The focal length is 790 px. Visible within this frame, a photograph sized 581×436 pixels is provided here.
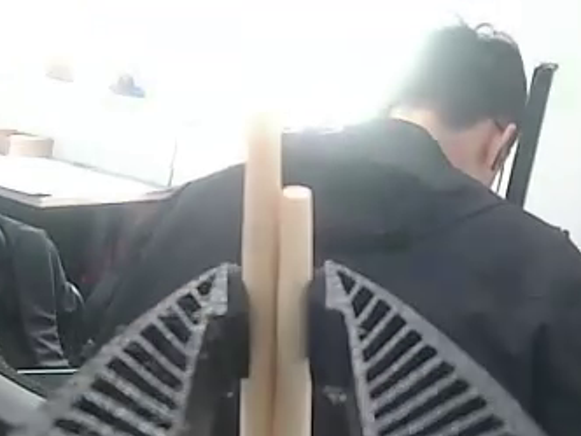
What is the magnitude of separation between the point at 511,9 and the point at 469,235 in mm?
1386

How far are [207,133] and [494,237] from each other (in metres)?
1.735

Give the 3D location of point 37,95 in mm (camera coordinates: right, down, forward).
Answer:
(-807, -396, 2635)

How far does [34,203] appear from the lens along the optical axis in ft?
6.435

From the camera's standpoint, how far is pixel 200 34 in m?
2.359

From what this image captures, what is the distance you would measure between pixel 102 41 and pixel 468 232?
6.753 ft

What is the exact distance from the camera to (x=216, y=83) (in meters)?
2.331

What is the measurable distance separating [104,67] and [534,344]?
2106 millimetres

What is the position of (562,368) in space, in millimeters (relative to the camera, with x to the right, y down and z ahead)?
(227, 126, 644)

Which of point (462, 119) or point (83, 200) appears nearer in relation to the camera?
point (462, 119)

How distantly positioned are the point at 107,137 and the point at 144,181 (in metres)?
0.201

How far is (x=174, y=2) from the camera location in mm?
2403

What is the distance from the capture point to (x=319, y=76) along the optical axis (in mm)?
2173

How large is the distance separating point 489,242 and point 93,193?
1.592 m

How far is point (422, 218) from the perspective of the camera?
0.691 metres

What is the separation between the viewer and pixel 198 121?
7.738 feet

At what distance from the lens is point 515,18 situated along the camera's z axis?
190.0 cm

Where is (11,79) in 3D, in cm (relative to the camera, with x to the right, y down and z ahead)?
(-90.7, -45.4, 269.1)

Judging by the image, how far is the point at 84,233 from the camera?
2.075 m

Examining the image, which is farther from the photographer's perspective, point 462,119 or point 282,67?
point 282,67
